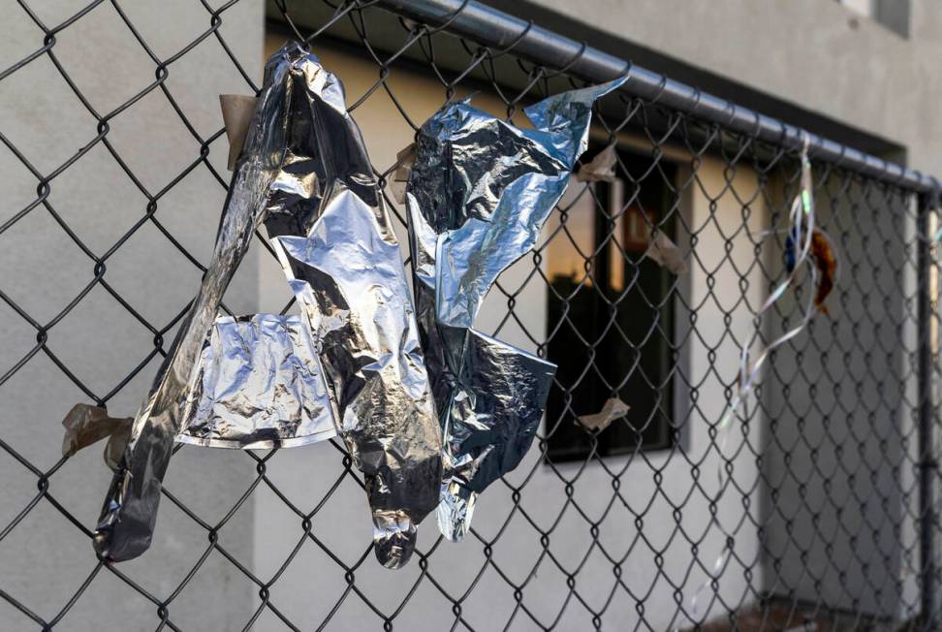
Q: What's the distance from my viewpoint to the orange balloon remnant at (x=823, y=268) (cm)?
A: 162.6 cm or so.
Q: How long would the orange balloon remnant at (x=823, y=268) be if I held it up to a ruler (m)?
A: It's 0.099 m long.
